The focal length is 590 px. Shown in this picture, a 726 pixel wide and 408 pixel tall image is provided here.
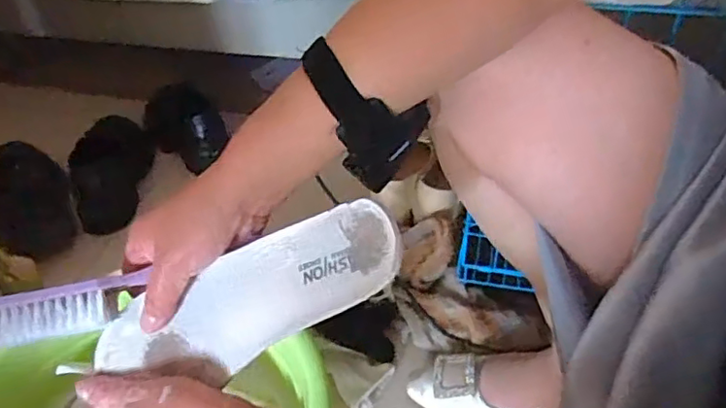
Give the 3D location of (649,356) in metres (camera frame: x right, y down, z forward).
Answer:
(0.163, 0.086, 0.333)

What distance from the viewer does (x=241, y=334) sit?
1.223ft

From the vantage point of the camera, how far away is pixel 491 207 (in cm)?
45.5

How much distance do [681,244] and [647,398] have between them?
10.2 cm

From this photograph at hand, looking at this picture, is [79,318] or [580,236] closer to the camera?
[79,318]

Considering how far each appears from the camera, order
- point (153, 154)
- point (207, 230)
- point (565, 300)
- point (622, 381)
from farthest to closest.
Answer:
1. point (153, 154)
2. point (565, 300)
3. point (207, 230)
4. point (622, 381)

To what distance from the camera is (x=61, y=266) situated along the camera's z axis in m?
0.84

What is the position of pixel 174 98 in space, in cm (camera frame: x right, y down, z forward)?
(-35.6, -19.9, 110.8)

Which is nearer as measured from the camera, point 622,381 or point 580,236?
point 622,381

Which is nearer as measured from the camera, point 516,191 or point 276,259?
point 276,259

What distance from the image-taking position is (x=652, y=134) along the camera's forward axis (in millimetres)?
400

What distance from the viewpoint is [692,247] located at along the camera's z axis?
36.2 centimetres

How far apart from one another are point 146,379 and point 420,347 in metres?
0.41

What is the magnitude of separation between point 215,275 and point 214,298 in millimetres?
15

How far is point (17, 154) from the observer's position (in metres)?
0.99

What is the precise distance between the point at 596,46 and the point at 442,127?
11.6cm

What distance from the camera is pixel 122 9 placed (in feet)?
3.59

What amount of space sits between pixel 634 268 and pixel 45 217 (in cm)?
91.7

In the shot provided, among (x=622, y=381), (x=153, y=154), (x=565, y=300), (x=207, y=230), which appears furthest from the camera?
(x=153, y=154)

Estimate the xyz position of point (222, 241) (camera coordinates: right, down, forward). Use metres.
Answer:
(-0.090, 0.024, 0.376)

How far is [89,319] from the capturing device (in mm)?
377

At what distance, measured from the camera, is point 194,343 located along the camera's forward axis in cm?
38.6

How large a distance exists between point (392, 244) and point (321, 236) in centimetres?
5.1
